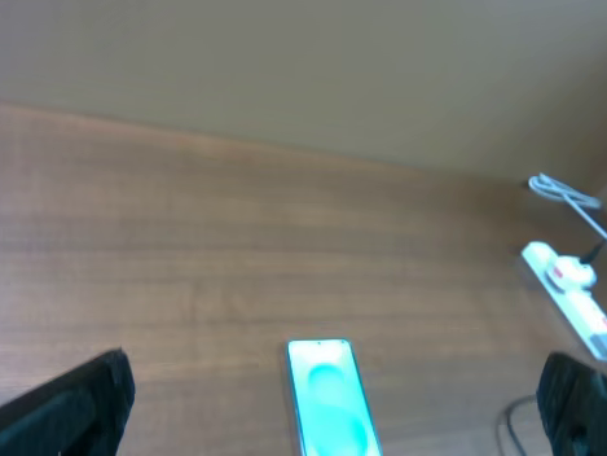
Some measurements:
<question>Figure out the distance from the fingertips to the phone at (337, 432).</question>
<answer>around 30 centimetres</answer>
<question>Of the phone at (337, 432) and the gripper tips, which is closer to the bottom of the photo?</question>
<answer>the phone at (337, 432)</answer>
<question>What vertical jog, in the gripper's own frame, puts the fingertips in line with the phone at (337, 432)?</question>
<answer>down by 25 centimetres</answer>
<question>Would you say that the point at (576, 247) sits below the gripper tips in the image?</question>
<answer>no</answer>
